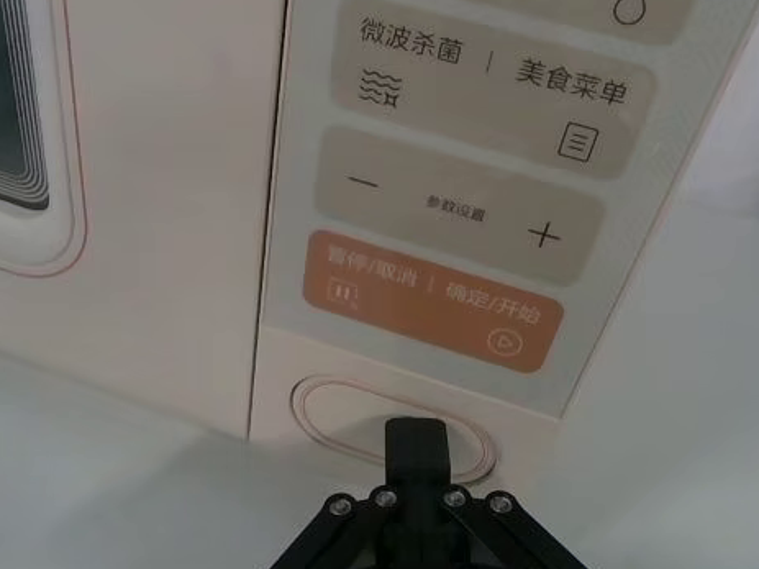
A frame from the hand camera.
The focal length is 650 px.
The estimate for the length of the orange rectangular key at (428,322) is 5.9 cm.
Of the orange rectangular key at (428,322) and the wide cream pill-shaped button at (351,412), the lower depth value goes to the orange rectangular key.
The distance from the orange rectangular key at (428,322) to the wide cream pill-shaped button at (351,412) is 4.1 cm.
